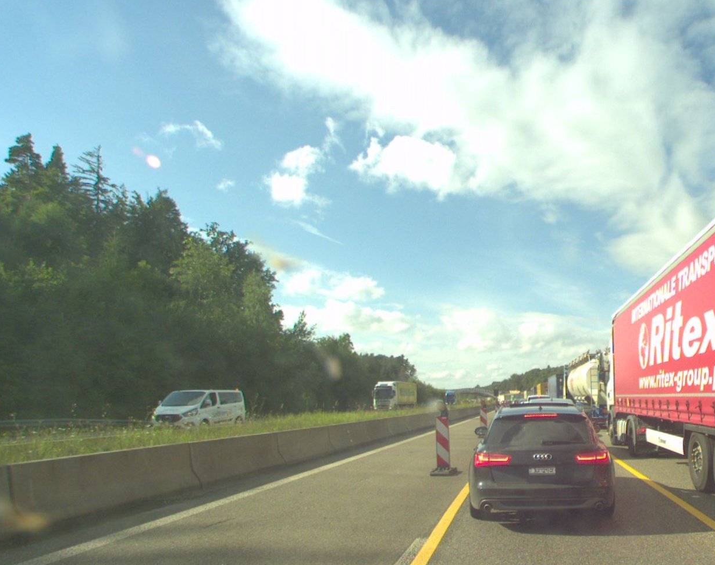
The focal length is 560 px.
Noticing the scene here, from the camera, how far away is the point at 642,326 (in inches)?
454

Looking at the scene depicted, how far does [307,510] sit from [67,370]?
35.2 meters

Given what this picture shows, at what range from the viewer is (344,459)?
14910 millimetres

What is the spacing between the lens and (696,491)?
24.6 ft

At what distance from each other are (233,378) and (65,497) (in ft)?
162

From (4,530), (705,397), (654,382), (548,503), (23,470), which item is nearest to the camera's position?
(548,503)

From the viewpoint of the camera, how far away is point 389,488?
9.75 meters

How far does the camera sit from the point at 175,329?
50279 millimetres

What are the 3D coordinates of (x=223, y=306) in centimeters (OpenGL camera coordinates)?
(-1081, -241, -5509)

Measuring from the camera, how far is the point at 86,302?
44189 mm

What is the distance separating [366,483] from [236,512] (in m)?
2.91

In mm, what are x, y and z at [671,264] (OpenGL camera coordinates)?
(5501, 462, -9236)

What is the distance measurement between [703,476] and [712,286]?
116 inches

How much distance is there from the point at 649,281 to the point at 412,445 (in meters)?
10.6

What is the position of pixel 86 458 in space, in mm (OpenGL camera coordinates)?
(-3639, -2503, -9041)

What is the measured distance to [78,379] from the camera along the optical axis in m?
40.4

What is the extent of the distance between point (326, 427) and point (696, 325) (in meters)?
12.2

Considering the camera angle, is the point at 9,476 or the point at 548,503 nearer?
the point at 548,503

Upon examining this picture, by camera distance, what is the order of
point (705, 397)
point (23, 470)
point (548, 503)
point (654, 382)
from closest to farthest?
1. point (548, 503)
2. point (705, 397)
3. point (23, 470)
4. point (654, 382)

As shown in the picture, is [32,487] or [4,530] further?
[32,487]

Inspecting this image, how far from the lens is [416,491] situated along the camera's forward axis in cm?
918

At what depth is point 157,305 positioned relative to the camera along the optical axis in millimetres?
54746

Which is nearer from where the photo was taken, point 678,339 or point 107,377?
point 678,339
